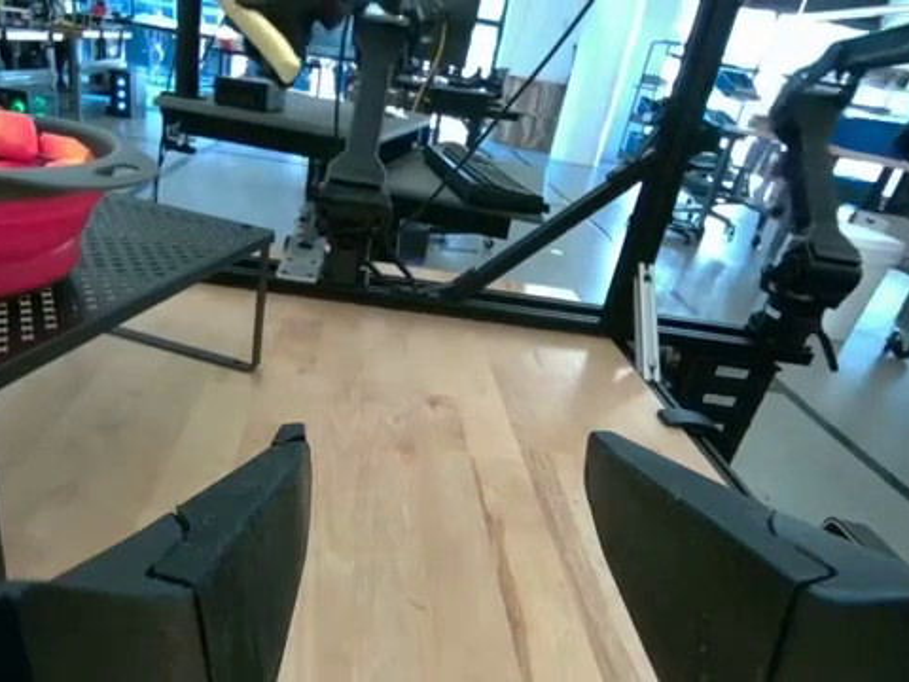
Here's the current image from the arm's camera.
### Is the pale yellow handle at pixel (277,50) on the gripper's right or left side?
Left

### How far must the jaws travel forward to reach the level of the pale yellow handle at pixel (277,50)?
37.7 centimeters

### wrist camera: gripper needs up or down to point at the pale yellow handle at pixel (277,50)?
Up

